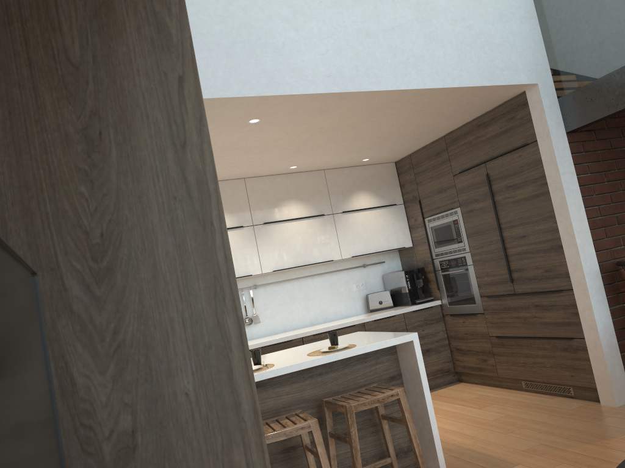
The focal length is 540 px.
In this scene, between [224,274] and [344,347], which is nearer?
[224,274]

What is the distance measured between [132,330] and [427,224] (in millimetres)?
5209

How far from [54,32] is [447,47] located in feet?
11.8

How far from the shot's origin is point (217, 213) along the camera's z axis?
1.88 feet

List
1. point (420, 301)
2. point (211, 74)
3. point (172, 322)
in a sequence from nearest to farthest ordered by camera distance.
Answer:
point (172, 322) → point (211, 74) → point (420, 301)

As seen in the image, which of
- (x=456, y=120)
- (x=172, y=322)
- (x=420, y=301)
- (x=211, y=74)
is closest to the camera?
(x=172, y=322)

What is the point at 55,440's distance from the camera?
0.36m

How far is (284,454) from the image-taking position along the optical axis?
3.11m

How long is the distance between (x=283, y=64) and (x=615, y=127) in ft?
9.10

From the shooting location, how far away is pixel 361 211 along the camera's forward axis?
568cm

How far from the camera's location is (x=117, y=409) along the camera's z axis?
508 millimetres

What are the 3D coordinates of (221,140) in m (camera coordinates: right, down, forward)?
(-0.66, -0.67, 3.89)

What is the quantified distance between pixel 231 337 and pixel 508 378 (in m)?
4.81

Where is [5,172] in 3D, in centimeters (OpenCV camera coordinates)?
(-29, -6, 50)

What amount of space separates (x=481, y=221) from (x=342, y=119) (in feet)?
5.60

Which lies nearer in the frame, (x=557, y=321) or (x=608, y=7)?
(x=608, y=7)

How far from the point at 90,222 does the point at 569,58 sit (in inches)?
167

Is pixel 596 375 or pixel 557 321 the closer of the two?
pixel 596 375

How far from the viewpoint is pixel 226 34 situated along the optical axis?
10.3ft

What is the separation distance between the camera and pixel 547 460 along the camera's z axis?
10.3ft

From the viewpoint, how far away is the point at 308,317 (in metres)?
5.61

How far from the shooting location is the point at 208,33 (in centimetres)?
311

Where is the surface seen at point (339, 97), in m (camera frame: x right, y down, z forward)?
(0.17, -0.88, 3.48)
